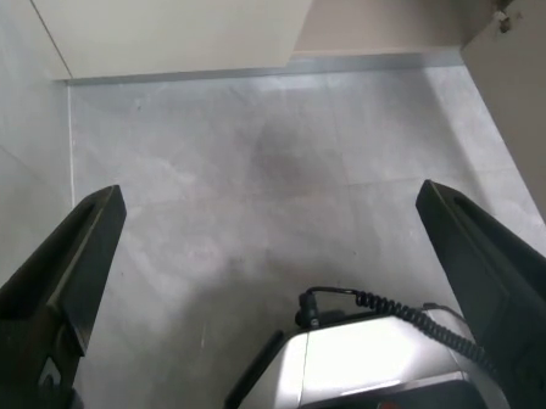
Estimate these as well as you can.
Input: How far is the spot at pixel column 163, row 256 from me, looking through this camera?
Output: roughly 73.1 cm
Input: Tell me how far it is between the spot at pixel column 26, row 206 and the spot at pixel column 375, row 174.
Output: roughly 65.6 cm
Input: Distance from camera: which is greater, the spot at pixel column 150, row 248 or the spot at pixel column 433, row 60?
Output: the spot at pixel column 433, row 60
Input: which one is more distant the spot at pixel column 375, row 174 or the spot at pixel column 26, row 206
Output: the spot at pixel column 375, row 174
